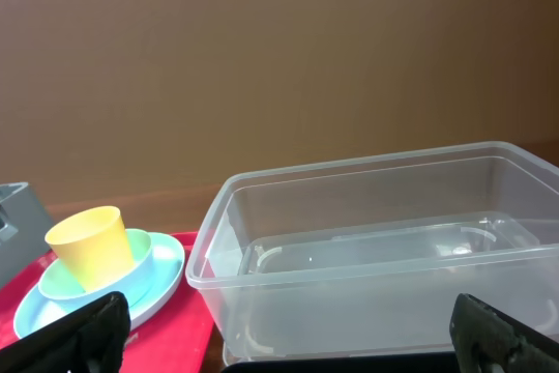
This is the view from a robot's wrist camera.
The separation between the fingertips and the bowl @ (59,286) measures 0.362 metres.
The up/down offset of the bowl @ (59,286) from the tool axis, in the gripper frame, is 0.173 metres down.
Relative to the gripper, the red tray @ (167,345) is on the left.
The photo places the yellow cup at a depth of 0.334 metres.
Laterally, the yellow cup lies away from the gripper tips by 0.204 metres left.
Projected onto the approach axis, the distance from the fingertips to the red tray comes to 0.148 metres.
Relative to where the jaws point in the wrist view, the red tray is 0.193 metres down.
